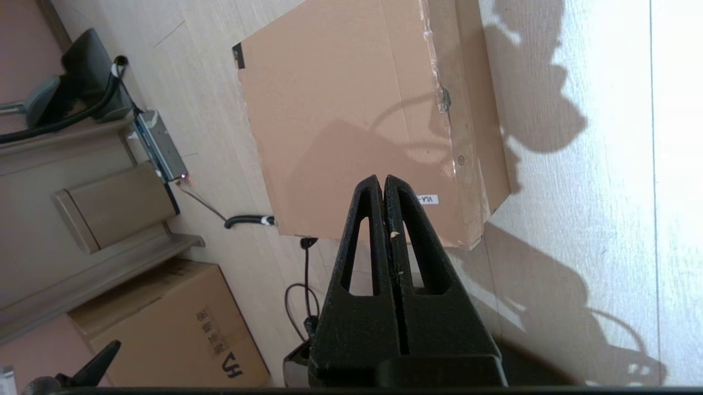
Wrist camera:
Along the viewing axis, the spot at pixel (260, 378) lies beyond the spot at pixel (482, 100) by 934 millimeters.
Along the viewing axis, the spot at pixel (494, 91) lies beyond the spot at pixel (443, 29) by 85 millimeters.
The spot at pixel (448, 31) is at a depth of 355 millimeters.
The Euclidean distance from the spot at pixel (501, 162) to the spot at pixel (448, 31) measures 181 millimeters.
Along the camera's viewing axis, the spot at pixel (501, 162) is 451 millimeters out.
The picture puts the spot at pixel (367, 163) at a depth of 438 millimeters.
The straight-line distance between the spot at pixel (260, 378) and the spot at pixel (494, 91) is 1338 millimeters.
